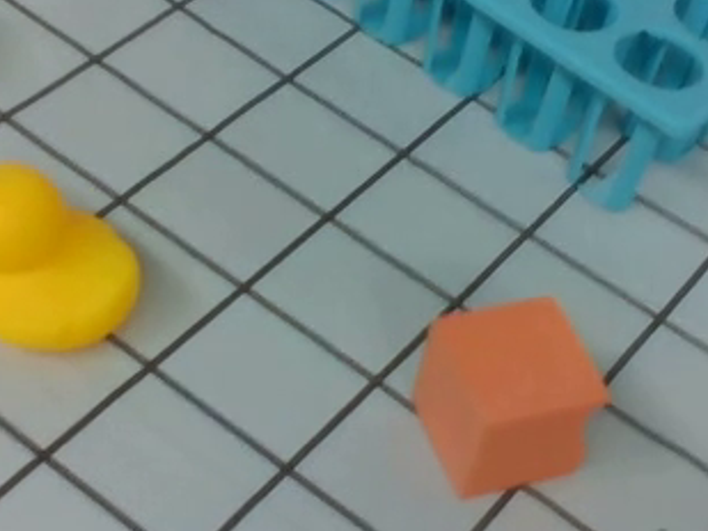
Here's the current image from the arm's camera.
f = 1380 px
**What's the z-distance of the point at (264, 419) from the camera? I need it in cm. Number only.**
37.1

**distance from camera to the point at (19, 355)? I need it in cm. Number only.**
37.1

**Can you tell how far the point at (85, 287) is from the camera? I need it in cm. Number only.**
36.4

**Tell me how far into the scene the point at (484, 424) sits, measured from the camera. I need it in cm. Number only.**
33.8

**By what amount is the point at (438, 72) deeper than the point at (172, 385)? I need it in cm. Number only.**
10.0

